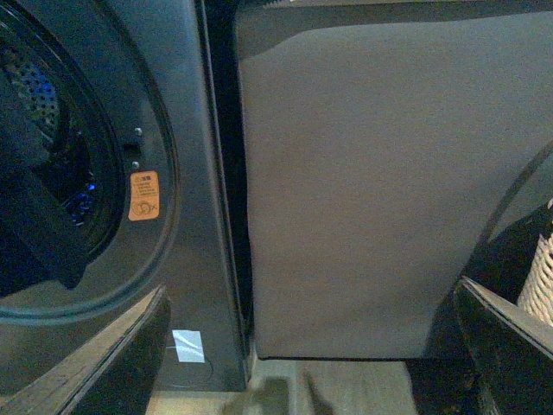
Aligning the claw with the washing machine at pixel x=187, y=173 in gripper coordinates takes 11 centimeters left and 9 centimeters down.
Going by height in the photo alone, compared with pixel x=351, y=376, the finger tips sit higher.
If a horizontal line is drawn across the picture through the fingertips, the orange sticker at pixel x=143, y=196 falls above it.
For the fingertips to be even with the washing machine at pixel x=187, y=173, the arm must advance 28 centimeters.
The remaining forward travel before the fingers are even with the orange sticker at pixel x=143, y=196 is 28 centimeters.
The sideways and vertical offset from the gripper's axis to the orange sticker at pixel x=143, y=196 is 17 centimeters left and 12 centimeters down.
